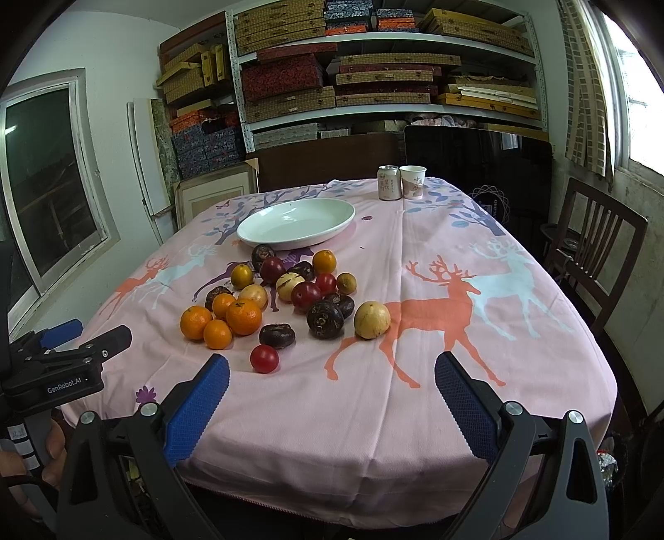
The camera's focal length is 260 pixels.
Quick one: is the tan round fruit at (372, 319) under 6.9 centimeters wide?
yes

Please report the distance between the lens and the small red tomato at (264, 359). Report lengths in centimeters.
24.2 centimeters

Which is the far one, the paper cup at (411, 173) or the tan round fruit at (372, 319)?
the paper cup

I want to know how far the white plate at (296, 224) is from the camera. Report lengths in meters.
0.584 meters

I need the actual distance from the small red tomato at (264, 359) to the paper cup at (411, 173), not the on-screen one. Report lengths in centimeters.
57.5 centimeters

